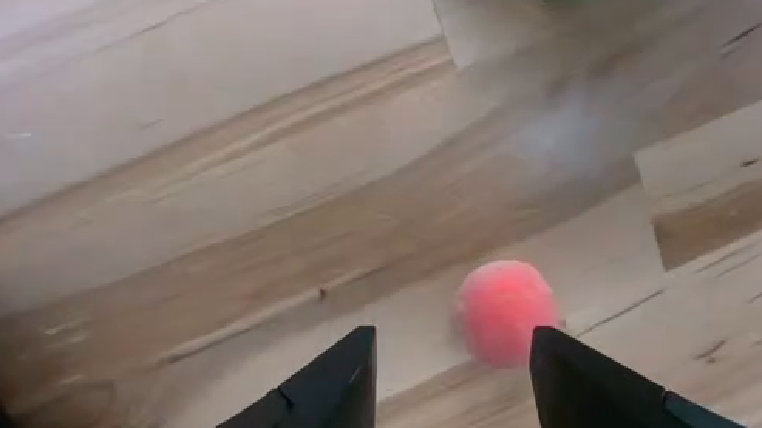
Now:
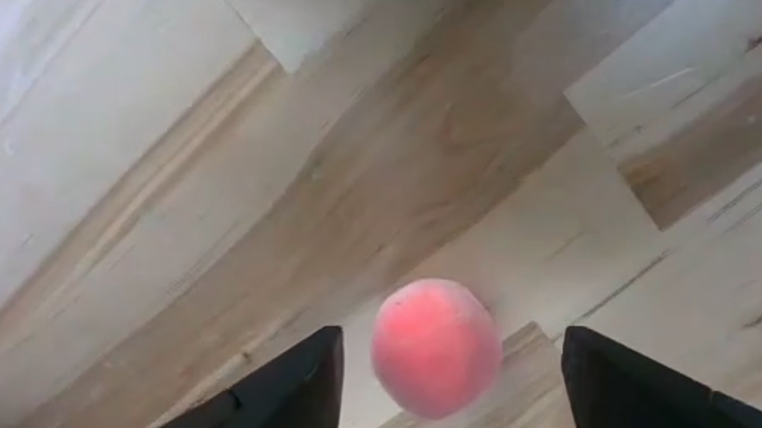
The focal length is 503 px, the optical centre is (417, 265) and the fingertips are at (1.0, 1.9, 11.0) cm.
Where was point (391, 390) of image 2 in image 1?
[473, 339]
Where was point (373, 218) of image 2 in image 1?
[478, 202]
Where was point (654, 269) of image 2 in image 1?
[653, 299]
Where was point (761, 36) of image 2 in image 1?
[750, 160]
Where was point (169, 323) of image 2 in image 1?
[260, 243]
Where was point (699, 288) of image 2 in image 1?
[676, 321]
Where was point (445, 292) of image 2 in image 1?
[529, 272]
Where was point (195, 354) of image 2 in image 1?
[271, 279]
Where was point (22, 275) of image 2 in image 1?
[127, 155]
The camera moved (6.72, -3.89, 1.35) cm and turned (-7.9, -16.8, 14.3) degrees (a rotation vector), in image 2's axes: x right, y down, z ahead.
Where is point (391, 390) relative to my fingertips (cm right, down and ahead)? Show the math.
Same point in image 1: (473, 339)
Lens distortion: small
Without the rotation = (473, 339) rotated by (7.9, 16.8, -14.3) degrees = (639, 236)
Parallax in x = 639 - 391 = 248 px
Pixels from centre = 639 - 417 = 222 px
Depth = (focal length · move right - pixels from centre · move ahead) / parallax = (503 · 6.72 - 222 · 1.35) / 248 = (3380.16 - 299.7) / 248 = 3080.46 / 248 = 12.4 cm
Right of the camera = (x - centre x) · depth / focal length = (391 - 417) · 12.4 / 503 = -0.6 cm
Down from the camera = (y - centre y) · depth / focal length = (390 - 265) · 12.4 / 503 = 3.1 cm
Offset = (right, down, depth) - fingertips = (-0.6, 3.1, 12.4) - (1.0, 1.9, 11.0) = (-1.6, 1.2, 1.4) cm
Would the fingertips close on that exact spot? maybe
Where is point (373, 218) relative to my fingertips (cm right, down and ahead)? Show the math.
Same point in image 1: (478, 202)
Lens distortion: small
Without the rotation = (478, 202) rotated by (7.9, 16.8, -14.3) degrees = (611, 87)
Parallax in x = 611 - 373 = 238 px
Pixels from centre = 611 - 417 = 194 px
Depth = (focal length · move right - pixels from centre · move ahead) / parallax = (503 · 6.72 - 194 · 1.35) / 238 = (3380.16 - 261.9) / 238 = 3118.26 / 238 = 13.1 cm
Right of the camera = (x - centre x) · depth / focal length = (373 - 417) · 13.1 / 503 = -1.1 cm
Down from the camera = (y - centre y) · depth / focal length = (218 - 265) · 13.1 / 503 = -1.2 cm
Offset = (right, down, depth) - fingertips = (-1.1, -1.2, 13.1) - (1.0, 1.9, 11.0) = (-2.1, -3.1, 2.1) cm
Would the fingertips close on that exact spot? no
